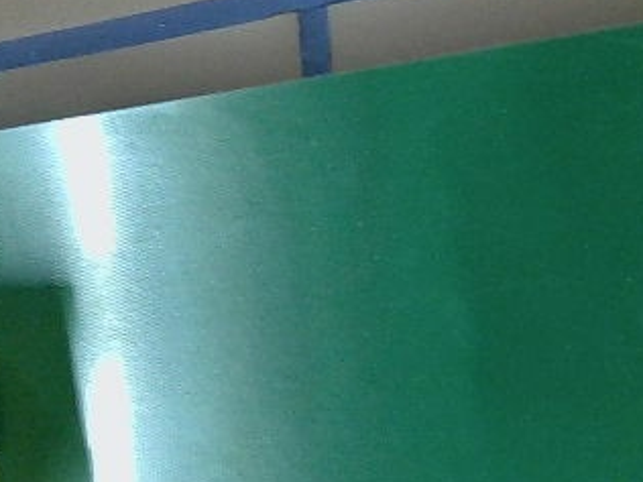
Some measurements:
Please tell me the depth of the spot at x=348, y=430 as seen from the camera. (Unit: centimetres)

23 centimetres

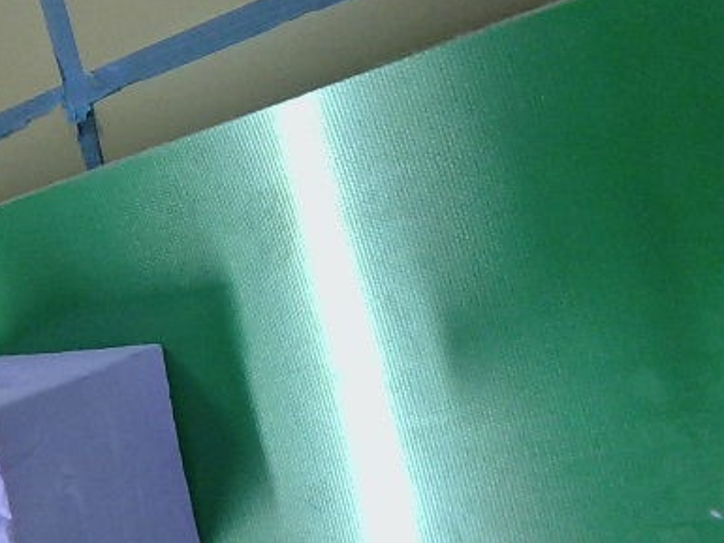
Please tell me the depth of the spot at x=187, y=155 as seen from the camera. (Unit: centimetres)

21 centimetres

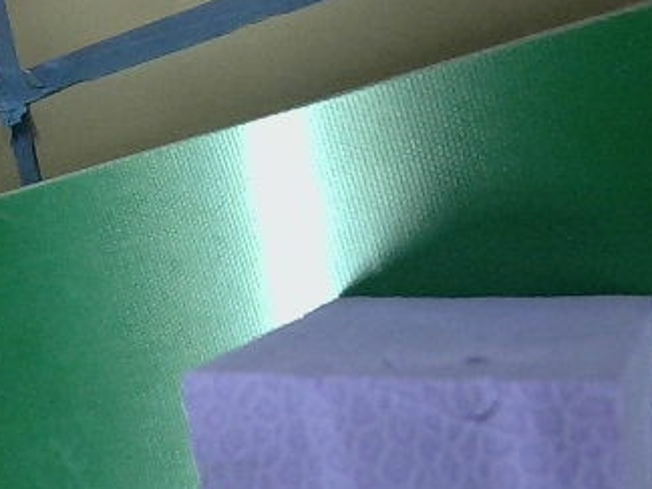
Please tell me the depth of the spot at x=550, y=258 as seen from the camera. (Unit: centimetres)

17 centimetres

